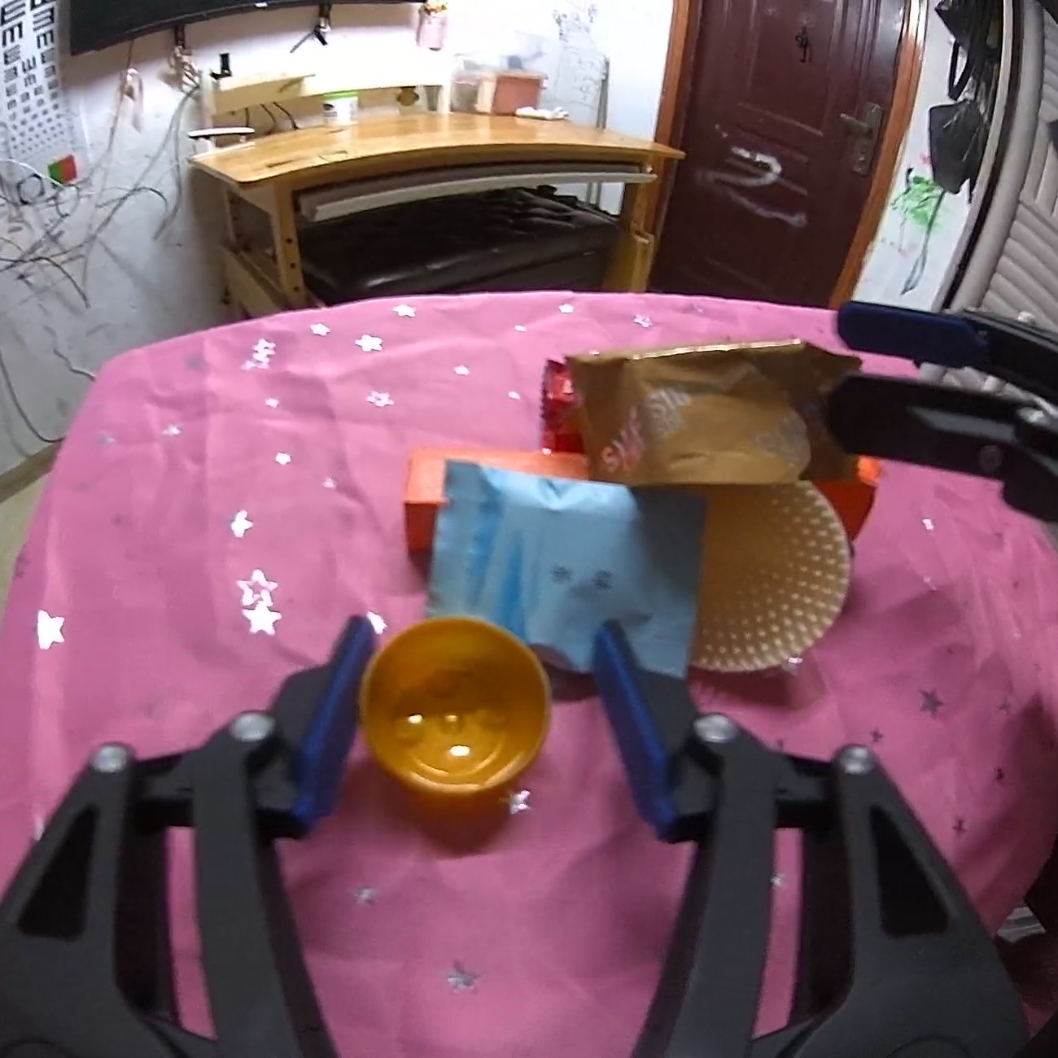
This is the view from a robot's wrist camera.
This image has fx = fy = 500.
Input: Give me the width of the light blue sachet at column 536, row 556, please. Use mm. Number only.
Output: 47
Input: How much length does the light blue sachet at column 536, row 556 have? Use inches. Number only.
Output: 2.7
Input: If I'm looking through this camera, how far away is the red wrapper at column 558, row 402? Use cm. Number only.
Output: 15.7
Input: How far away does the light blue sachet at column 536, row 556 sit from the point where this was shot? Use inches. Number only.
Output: 4.9
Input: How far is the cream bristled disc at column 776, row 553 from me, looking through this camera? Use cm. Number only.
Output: 11.8
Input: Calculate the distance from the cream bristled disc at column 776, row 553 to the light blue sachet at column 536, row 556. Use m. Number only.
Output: 0.066
